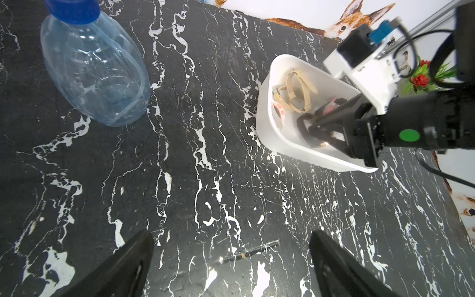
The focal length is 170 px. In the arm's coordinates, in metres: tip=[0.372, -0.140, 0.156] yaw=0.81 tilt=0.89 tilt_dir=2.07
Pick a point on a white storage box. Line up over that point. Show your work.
White storage box: pixel (284, 141)
Where the gripper would land: (194, 223)
Gap right in the image ≈ 0.110 m
Gap up in the image ≈ 0.101 m
Image right, in the arm's axes = (cos(yaw), sin(yaw)) = (cos(0.81), sin(0.81)) = (0.689, 0.724)
Image up, in the arm's axes = (-sin(yaw), cos(yaw)) = (-0.724, 0.689)
Move = gap right × image right + gap up × image up = 0.110 × (0.689, 0.724) + 0.101 × (-0.724, 0.689) = (0.003, 0.149) m
Target = tip + move = (0.372, -0.140) + (0.003, 0.149) = (0.375, 0.009) m
Distance to move = √(0.003² + 0.149²) = 0.149 m
Already lined up (within 0.02 m)? 0.149 ≥ 0.02, so no
